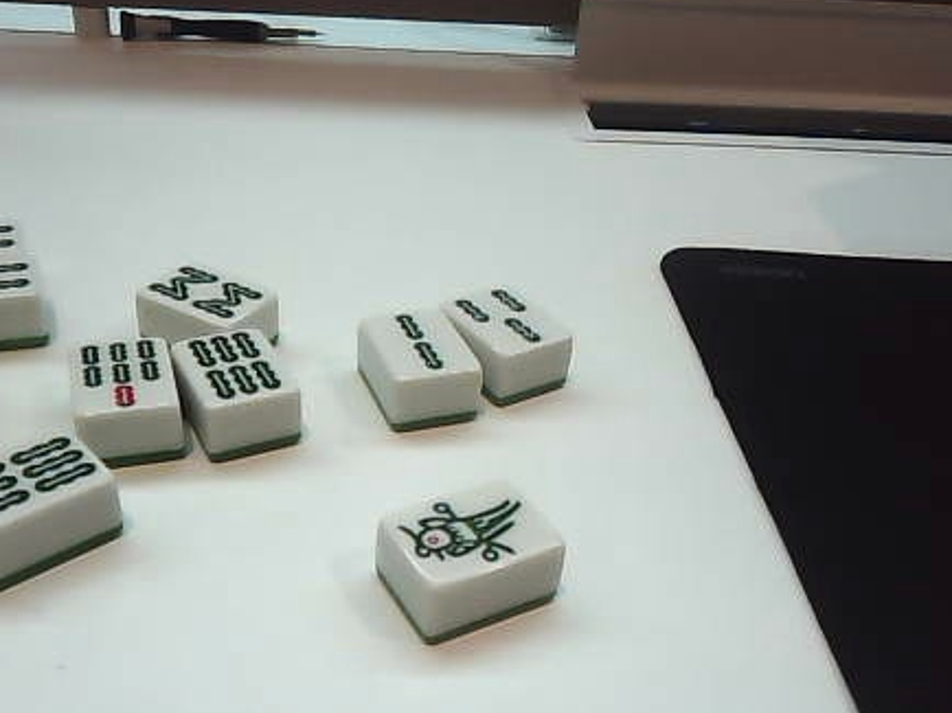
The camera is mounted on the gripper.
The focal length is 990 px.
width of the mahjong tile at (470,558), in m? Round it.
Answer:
0.05 m
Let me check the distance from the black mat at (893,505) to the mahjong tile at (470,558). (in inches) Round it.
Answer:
6 in
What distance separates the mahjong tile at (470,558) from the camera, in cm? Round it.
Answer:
26 cm
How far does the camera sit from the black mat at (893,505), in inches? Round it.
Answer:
13 in
